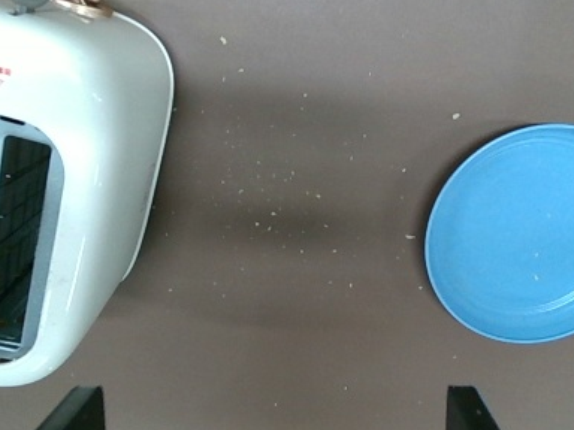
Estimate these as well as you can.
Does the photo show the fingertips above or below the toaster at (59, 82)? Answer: Below.
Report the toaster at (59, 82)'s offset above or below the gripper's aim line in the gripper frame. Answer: 10.0 cm up.
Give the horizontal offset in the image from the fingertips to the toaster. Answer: 12.1 cm to the left.
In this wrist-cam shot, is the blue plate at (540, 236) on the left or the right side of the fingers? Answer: Right.
